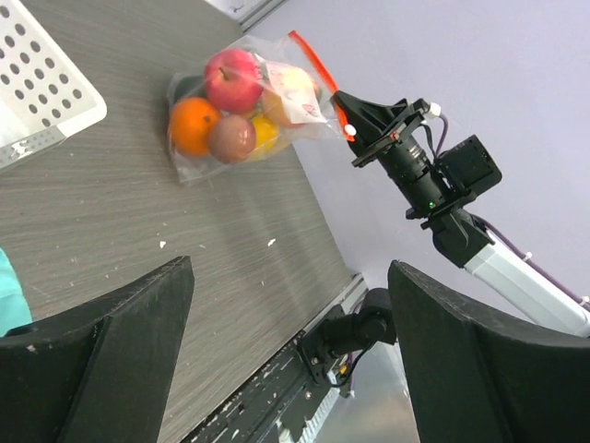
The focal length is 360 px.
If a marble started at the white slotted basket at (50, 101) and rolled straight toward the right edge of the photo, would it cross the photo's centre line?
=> yes
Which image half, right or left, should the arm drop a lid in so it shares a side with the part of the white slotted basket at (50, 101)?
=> left
